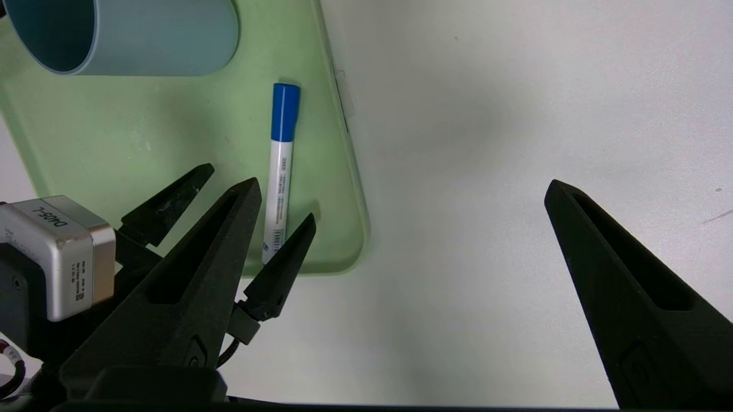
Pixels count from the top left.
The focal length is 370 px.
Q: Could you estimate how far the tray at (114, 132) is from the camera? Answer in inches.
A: 13.5
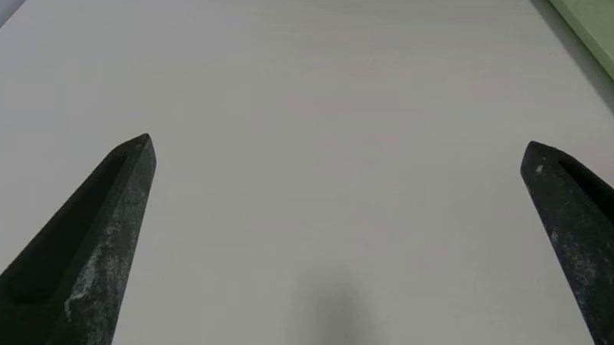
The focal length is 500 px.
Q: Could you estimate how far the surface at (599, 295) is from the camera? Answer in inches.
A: 3.7
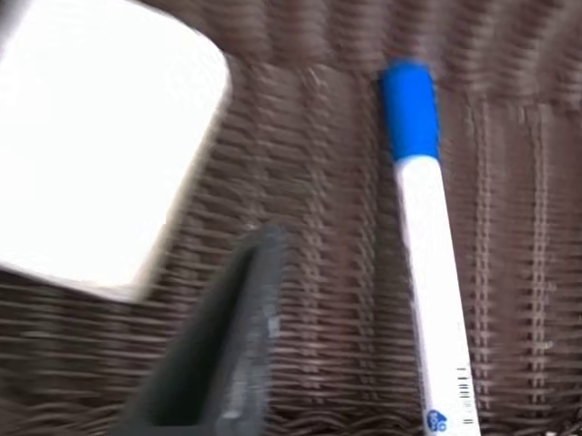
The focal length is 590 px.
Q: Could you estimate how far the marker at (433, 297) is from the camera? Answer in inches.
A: 7.4
